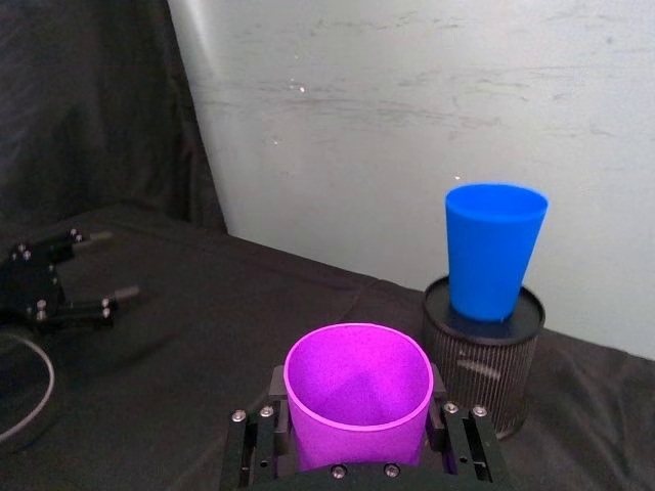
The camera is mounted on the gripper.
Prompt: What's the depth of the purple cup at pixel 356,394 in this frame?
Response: 16.3 centimeters

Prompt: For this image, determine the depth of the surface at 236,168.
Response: 101.8 centimeters

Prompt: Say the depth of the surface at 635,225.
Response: 58.9 centimeters

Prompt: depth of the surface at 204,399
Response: 35.8 centimeters

